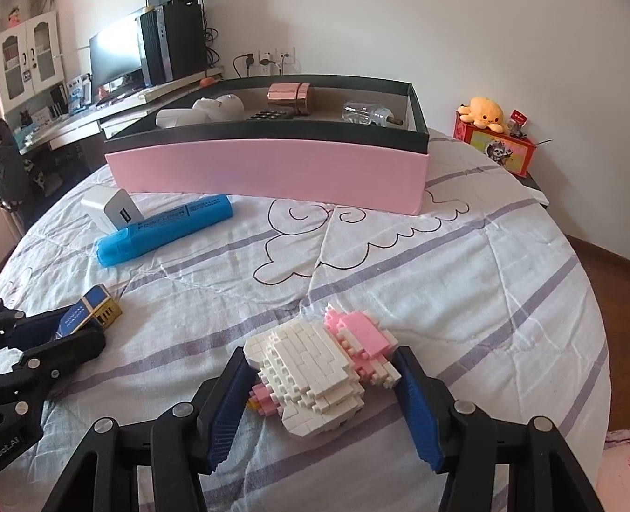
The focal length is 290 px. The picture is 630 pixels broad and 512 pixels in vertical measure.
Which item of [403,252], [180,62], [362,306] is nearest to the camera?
[362,306]

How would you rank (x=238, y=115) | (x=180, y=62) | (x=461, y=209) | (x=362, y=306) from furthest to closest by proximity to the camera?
(x=180, y=62) → (x=238, y=115) → (x=461, y=209) → (x=362, y=306)

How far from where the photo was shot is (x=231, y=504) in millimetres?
68

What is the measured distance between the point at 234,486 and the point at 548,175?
1.618 meters

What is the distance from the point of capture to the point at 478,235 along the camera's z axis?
0.552ft

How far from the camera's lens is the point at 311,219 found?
183 millimetres

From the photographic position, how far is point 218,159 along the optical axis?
0.194 meters

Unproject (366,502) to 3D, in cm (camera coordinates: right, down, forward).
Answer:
(1.7, 8.1, 6.8)

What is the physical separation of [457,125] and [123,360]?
130.4cm

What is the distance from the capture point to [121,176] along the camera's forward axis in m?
0.224

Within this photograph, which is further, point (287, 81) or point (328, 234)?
point (287, 81)

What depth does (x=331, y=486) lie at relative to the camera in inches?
2.91

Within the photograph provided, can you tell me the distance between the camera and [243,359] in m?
0.099

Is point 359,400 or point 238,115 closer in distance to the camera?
point 359,400

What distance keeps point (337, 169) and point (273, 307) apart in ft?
0.324

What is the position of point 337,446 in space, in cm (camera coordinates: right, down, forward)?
(0.8, 6.7, 8.5)

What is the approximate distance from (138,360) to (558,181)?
5.501 ft

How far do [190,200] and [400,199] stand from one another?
0.157 metres

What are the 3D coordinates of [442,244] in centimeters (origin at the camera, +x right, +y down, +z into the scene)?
(7.7, -0.8, 16.2)

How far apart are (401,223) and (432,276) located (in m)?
0.047

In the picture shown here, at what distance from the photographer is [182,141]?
0.622 ft

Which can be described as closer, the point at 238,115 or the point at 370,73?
the point at 238,115

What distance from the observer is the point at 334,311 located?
4.47 inches
